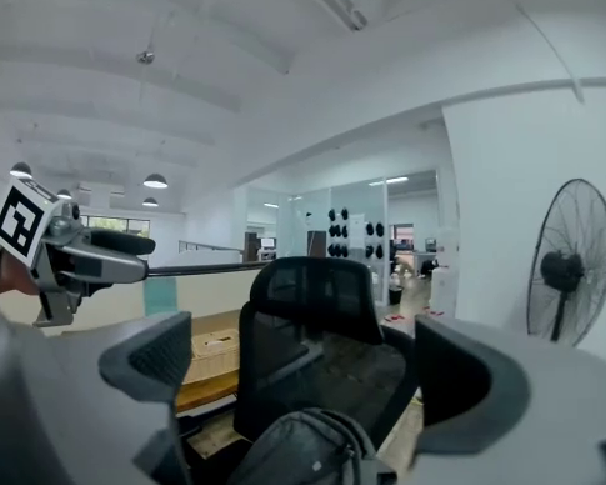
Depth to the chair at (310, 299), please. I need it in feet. approximately 1.5ft
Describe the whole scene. This is a wide-angle view of a bright indoor workspace with white walls, a white ceiling and hanging dome lamps. An office chair with a backpack in front of it stands in the middle, with a woven basket to its left and a large fan on the right. Behind them, a glass partition and an opening lead to another room, and a gripper's jaws frame the bottom of the view.
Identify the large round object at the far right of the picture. It is a large fan with a wire cage.
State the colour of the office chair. Black
